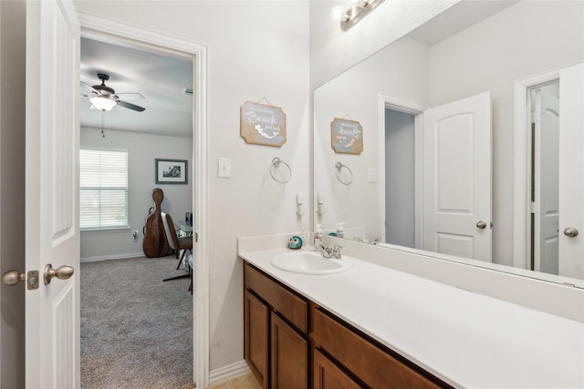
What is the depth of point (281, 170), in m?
1.874
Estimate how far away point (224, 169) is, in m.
1.675
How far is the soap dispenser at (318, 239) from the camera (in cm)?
179.4
